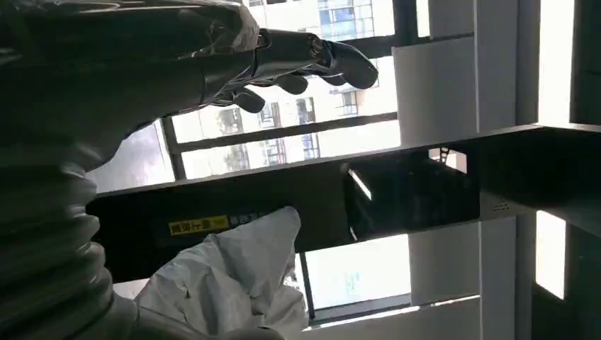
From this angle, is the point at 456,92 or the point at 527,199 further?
the point at 456,92

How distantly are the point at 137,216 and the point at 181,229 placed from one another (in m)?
0.07

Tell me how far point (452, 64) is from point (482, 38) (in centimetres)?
23.3

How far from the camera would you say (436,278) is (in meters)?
2.44

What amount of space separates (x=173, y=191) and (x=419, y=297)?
2.53 m

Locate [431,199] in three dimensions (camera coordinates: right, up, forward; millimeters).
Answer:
(201, -44, 479)

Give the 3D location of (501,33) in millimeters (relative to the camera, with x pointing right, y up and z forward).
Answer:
(1297, 912, 1982)

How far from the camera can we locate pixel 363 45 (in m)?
2.27

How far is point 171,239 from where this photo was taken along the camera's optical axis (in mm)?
478

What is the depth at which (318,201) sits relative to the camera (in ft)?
1.56

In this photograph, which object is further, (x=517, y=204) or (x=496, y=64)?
(x=496, y=64)

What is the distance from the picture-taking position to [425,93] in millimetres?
2222

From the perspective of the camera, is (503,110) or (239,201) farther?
(503,110)

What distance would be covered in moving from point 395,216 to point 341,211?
86mm

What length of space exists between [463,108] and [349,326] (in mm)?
1970

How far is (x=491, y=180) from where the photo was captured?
0.48 m

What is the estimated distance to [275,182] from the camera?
18.39 inches

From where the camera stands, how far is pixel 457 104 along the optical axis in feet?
7.26

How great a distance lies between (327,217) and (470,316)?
8.792 feet

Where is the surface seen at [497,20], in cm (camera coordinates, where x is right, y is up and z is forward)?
(125.4, 98.9, 195.8)

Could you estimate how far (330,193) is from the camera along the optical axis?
1.551 ft
